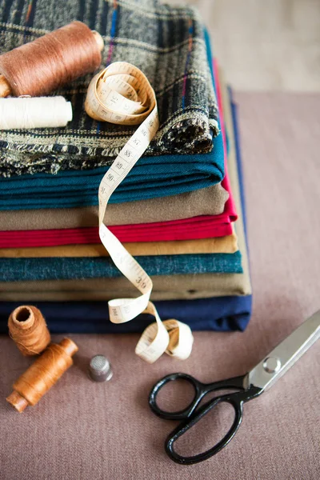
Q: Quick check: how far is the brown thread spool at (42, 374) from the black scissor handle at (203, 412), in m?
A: Around 0.126 m
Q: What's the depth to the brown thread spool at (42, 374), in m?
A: Around 0.547 m
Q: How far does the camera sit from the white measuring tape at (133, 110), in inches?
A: Around 21.2 in
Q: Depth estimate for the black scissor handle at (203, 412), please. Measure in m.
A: Around 0.532 m
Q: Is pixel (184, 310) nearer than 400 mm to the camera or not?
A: No
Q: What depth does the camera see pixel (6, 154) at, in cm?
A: Around 52.0 cm
